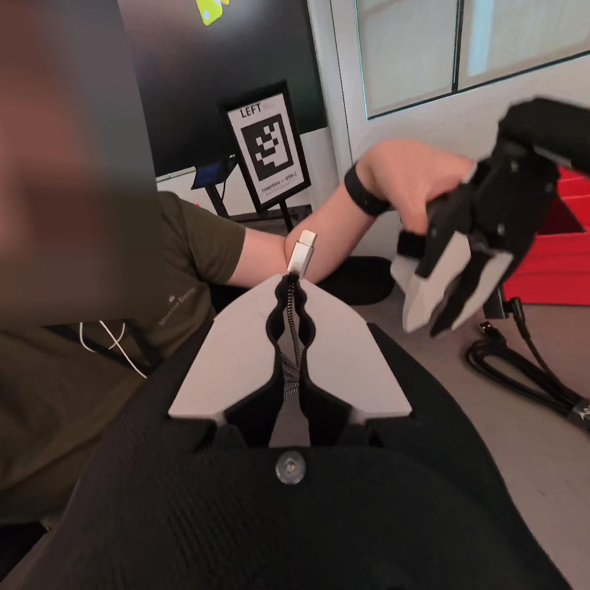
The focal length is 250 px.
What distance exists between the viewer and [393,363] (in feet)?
0.257

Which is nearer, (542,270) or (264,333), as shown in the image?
(264,333)

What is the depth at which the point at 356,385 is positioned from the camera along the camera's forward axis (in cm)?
7.2

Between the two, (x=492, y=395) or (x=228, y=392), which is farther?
(x=492, y=395)

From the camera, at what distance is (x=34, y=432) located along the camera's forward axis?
239 mm

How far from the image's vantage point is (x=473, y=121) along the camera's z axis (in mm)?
2056

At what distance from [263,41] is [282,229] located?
173.0cm

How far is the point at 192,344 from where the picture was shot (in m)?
0.086

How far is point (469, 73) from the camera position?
195.2 centimetres

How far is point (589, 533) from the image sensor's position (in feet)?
0.538

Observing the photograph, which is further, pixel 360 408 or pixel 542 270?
pixel 542 270

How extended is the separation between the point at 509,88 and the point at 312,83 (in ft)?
5.937

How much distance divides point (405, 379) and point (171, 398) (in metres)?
0.067

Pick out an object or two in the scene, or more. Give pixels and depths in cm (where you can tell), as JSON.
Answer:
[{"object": "silver plug", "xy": [301, 252], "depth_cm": 12.8}, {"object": "braided cable", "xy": [292, 322]}, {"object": "table", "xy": [510, 478]}, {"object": "marker sign", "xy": [268, 147], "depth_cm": 78.3}, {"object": "small dark block", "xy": [496, 306], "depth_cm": 25.4}, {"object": "black cable", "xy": [523, 360]}]

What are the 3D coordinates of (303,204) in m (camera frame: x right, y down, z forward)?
(0.100, -1.117, 3.045)

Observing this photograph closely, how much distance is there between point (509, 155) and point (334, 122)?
2.493m

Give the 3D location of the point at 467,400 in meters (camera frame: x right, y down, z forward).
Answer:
(0.172, 0.105, 0.247)

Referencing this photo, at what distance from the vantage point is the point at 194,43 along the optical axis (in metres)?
1.231
